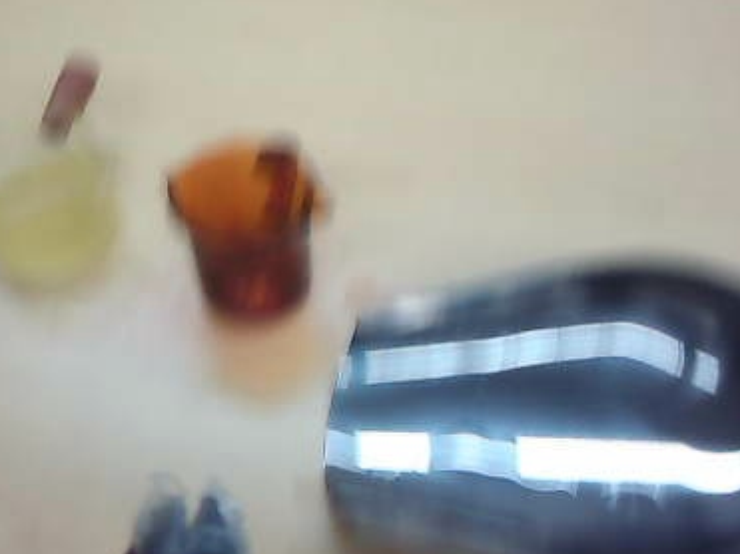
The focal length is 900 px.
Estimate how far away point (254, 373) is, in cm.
36.9
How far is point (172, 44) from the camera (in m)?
0.526
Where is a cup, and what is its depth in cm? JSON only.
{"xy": [246, 200], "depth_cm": 38.6}
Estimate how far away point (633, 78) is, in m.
0.479
